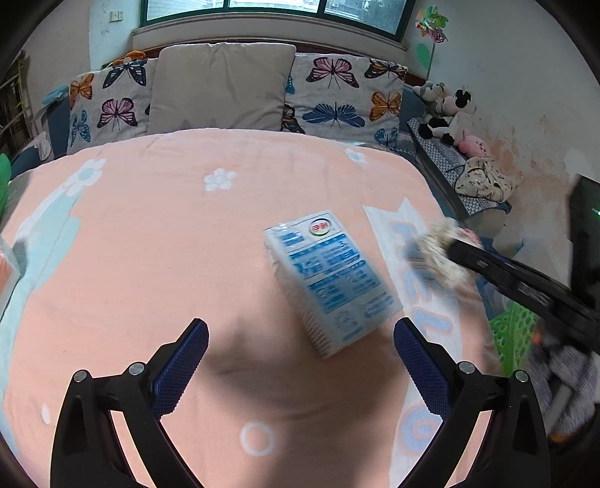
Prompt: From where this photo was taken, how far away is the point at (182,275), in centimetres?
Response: Estimated at 19 centimetres.

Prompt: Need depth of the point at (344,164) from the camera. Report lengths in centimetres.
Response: That's 33 centimetres.

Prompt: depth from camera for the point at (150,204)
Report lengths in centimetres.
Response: About 23 centimetres.

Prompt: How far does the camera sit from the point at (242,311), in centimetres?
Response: Somewhere near 18 centimetres.

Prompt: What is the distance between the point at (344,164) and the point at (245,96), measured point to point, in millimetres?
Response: It comes to 687 millimetres.

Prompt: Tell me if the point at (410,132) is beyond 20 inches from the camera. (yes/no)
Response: Yes

